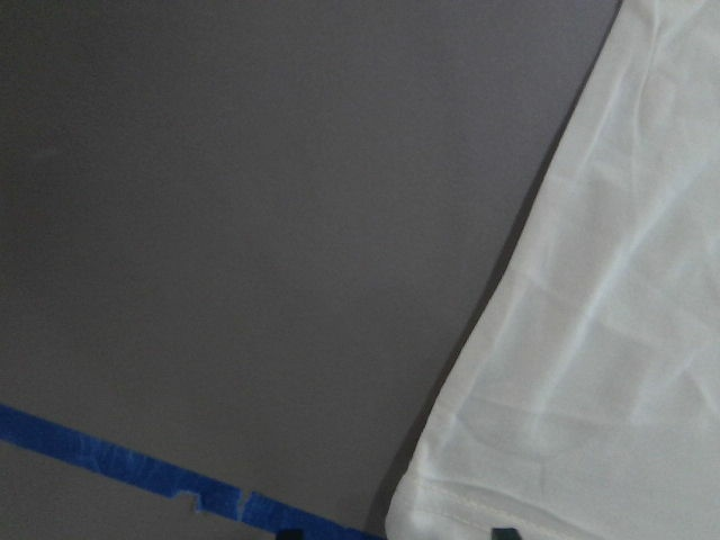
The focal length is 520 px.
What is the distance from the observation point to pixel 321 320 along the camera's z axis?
0.537 ft

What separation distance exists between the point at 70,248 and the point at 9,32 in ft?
0.208

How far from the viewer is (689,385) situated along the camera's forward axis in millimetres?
179

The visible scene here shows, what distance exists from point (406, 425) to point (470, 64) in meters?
0.116

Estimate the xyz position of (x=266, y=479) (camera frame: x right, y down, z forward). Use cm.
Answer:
(-3.0, 6.5, 16.5)

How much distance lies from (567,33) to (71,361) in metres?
0.183

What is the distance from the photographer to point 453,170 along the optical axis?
16.5cm

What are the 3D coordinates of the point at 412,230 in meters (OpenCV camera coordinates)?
(0.016, -0.014, 0.165)

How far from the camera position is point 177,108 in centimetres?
15.5

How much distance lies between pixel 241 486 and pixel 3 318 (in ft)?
0.285

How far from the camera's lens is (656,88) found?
0.554ft

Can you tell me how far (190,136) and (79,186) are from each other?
0.035 meters

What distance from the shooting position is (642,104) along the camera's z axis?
169mm

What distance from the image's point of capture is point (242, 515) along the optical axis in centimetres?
16.5

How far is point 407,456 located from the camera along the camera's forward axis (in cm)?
17.0

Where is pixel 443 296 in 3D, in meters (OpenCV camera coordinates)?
(0.027, 0.007, 0.167)

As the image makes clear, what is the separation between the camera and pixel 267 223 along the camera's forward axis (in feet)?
0.524

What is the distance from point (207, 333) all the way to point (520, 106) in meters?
0.121
